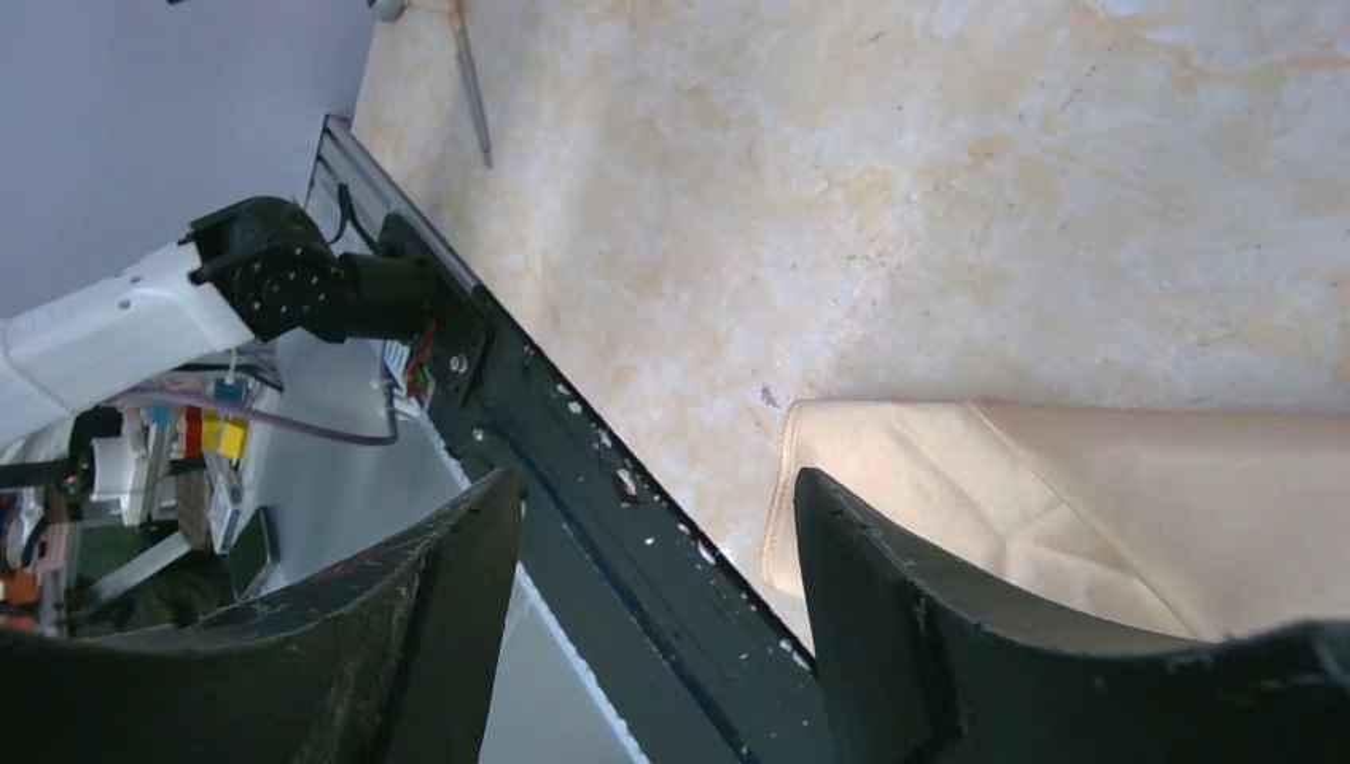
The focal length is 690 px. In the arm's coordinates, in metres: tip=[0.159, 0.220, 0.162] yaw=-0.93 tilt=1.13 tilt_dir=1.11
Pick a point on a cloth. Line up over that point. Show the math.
Cloth: at (1164, 518)
Where the gripper would land: (925, 463)
Offset right in the image ≈ 0.069 m
Offset up in the image ≈ -0.016 m
Image right, in the arm's axes = (cos(yaw), sin(yaw)) = (cos(-0.93), sin(-0.93)) = (0.598, -0.802)
Image up, in the arm's axes = (-sin(yaw), cos(yaw)) = (0.802, 0.598)
Move = offset right × image right + offset up × image up = 0.069 × (0.598, -0.802) + (-0.016) × (0.802, 0.598) = (0.028, -0.065) m
New position = tip + move = (0.159, 0.220) + (0.028, -0.065) = (0.187, 0.155) m
Length of the move = √(0.028² + (-0.065)²) = 0.071 m
Already lined up (within 0.02 m)? 0.071 ≥ 0.02, so no
